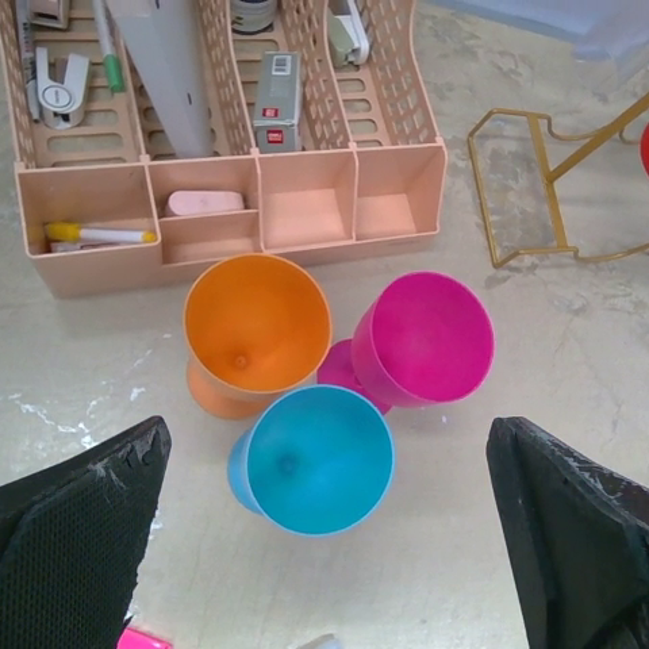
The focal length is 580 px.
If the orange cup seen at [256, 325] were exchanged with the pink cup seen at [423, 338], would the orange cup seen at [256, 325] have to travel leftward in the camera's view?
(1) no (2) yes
(1)
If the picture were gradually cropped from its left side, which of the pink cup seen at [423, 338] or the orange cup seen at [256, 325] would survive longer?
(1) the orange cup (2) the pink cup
(2)
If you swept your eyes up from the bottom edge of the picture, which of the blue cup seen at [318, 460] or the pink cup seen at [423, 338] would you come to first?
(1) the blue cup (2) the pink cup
(1)
